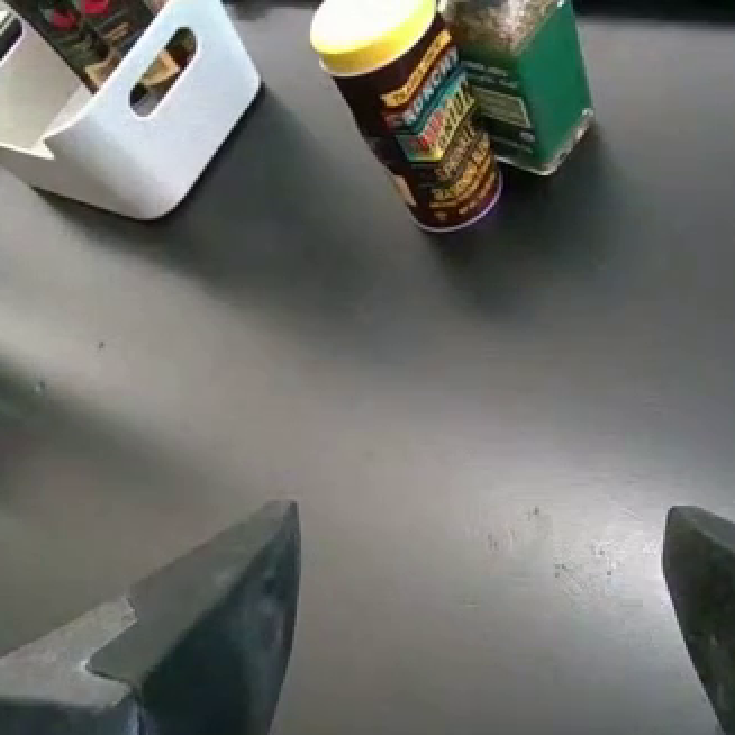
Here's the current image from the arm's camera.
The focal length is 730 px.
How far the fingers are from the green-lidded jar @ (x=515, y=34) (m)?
The green-lidded jar @ (x=515, y=34) is located 0.257m from the end effector's fingertips.
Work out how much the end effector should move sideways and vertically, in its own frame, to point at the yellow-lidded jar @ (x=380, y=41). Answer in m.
The sideways and vertical offset from the gripper's axis to the yellow-lidded jar @ (x=380, y=41) is 0.026m to the left and 0.090m up.
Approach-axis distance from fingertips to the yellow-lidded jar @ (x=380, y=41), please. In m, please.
To be level with the yellow-lidded jar @ (x=380, y=41), the gripper must still advance 0.215m.
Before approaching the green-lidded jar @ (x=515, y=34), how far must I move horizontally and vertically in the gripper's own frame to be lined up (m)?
The alignment correction needed for the green-lidded jar @ (x=515, y=34) in gripper coordinates is 0.028m to the right and 0.095m up.
